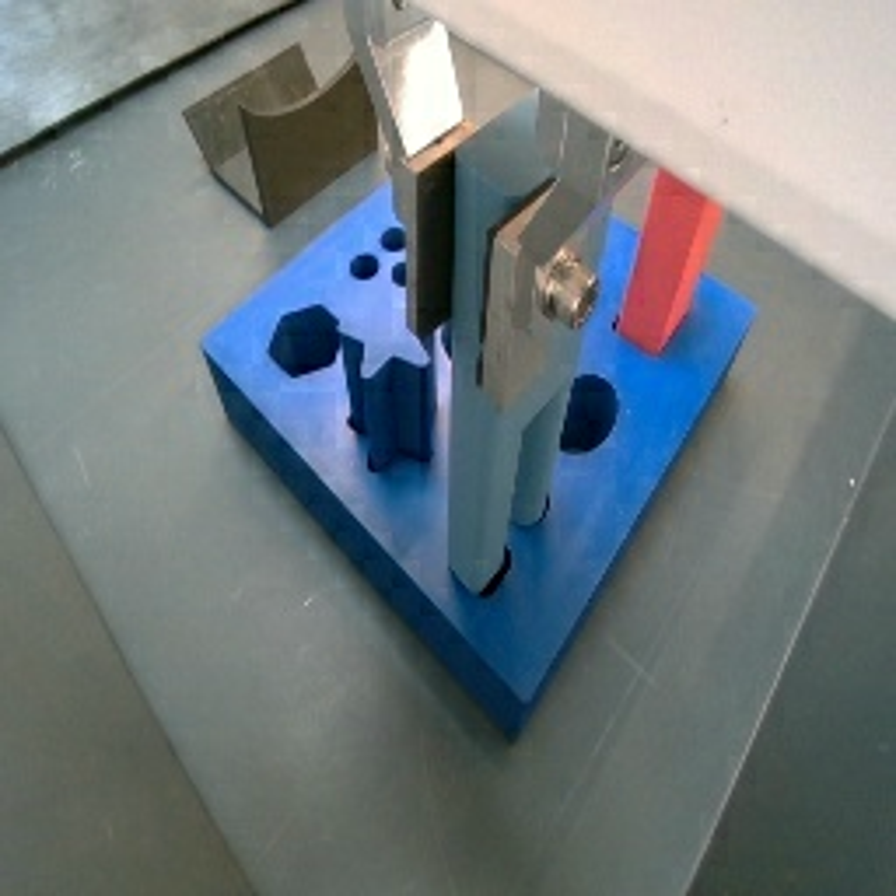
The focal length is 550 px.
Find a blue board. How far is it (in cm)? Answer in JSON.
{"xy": [334, 474], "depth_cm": 26.6}
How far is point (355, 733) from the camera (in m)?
0.260
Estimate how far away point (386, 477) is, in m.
0.265
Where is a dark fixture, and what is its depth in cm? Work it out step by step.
Pixel: (302, 141)
Opposite edges: (254, 72), (324, 185)
Size in pixels = √((324 − 254)² + (185 − 72)²) = 133 px
Real size ≈ 11.1 cm
Distance from the camera = focal length × real size / size in pixels = 550 × 11.1 / 133 = 45.9 cm
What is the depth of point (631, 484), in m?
0.261
